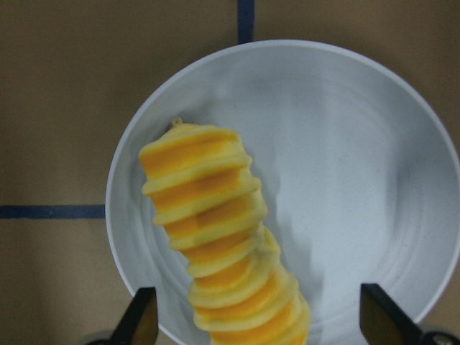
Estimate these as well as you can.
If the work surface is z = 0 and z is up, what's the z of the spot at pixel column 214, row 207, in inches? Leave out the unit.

1.8

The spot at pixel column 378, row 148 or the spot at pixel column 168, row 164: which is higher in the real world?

spot at pixel column 168, row 164

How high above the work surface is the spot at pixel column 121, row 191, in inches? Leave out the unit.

0.9

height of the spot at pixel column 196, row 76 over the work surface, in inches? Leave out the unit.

0.7

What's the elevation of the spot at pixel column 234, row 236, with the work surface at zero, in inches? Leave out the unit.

1.7

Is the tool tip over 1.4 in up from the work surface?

yes

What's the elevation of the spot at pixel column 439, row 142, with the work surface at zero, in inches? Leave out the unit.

0.8

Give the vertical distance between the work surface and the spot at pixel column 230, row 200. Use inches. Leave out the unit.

1.6

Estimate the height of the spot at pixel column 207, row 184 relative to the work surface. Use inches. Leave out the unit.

1.7

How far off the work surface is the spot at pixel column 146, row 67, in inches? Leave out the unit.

0.0

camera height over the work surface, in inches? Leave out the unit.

8.0

